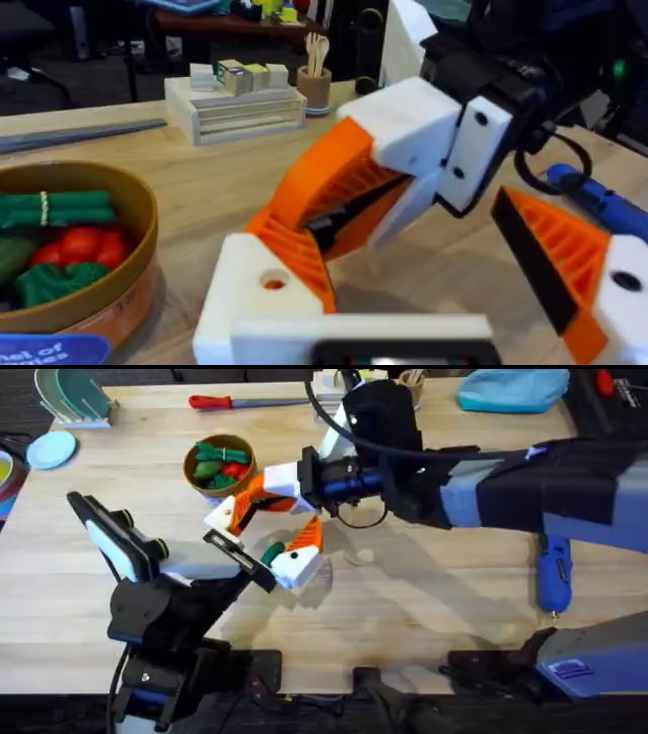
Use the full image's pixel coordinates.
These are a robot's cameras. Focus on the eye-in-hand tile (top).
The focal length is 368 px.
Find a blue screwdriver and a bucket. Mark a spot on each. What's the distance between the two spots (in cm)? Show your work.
Blue screwdriver: pixel (598, 198), depth ≈ 53.2 cm
Bucket: pixel (142, 219), depth ≈ 29.2 cm
Gap in the image plane ≈ 54.3 cm
Depth gap = 53.2 - 29.2 = 24.0 cm
Straight-line distance = √(gap in the image plane² + depth gap²) = √(54.3² + 24.0²) = 59.4 cm
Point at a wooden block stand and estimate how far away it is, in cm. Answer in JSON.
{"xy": [238, 107], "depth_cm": 53.5}
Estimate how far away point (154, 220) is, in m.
0.248
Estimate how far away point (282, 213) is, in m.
0.160
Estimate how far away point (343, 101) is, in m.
0.728
